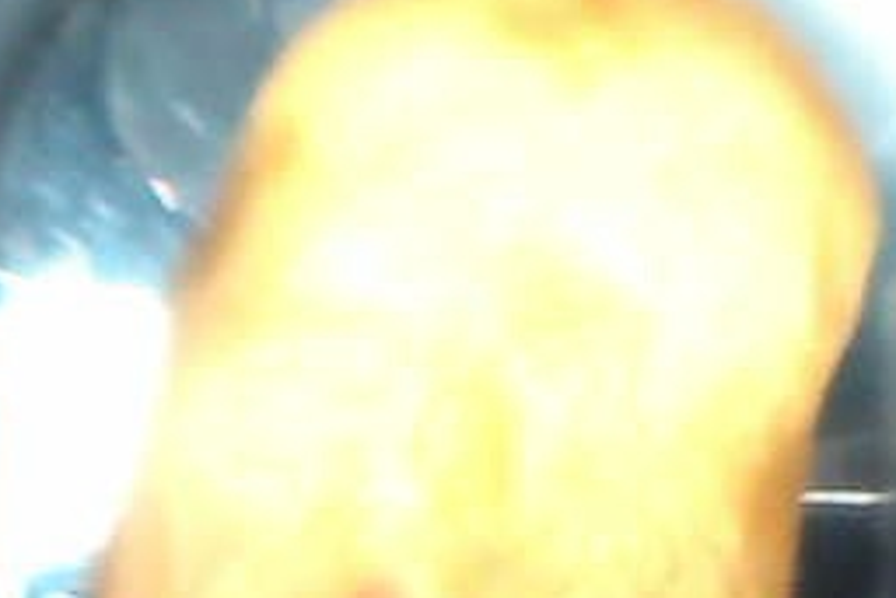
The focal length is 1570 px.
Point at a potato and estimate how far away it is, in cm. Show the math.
Location: (449, 561)
Opposite edges: (173, 376), (793, 560)
Size in pixels = sqrt((793 - 173)**2 + (560 - 376)**2) = 647 px
True size ~ 4.7 cm
Distance from the camera = focal length * true size / size in pixels = 1570 * 4.7 / 647 = 11.4 cm
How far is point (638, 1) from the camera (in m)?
0.119
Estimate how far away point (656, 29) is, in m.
0.117
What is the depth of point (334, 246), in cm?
11.3
